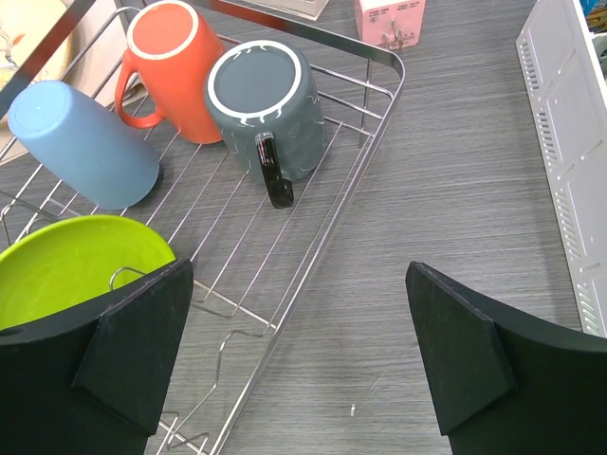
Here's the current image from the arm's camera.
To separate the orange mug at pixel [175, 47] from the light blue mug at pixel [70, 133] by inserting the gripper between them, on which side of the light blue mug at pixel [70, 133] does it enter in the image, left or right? right
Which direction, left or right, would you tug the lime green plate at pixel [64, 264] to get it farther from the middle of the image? left
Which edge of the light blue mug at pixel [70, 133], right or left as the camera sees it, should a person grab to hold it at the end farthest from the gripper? left
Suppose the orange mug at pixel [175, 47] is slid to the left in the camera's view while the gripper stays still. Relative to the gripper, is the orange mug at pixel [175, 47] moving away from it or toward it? away from it
